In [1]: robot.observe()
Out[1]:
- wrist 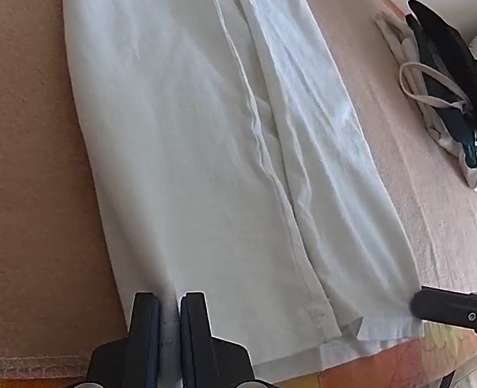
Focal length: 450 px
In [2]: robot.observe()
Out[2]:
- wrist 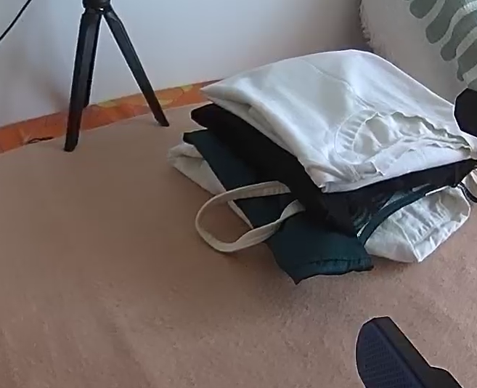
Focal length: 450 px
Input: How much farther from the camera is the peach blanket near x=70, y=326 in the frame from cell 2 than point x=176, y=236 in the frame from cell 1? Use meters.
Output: 0.115 m.
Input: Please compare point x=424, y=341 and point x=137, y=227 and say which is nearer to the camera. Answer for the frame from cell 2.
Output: Point x=424, y=341.
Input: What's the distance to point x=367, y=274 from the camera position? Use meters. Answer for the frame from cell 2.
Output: About 0.342 m.
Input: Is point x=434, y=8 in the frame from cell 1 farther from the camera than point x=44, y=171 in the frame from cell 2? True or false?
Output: True.
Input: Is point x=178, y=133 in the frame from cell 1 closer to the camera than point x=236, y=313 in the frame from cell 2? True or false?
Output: True.
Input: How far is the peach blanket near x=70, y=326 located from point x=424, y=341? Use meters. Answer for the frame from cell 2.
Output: About 0.248 m.
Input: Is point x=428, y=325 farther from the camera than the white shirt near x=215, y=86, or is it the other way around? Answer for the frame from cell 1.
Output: Point x=428, y=325.
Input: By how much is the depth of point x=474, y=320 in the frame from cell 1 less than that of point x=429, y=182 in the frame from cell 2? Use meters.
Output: 0.144 m.
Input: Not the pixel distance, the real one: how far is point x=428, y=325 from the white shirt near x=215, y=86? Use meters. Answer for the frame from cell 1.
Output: About 0.222 m.
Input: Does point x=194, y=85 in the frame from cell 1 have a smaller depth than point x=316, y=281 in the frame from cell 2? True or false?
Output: True.
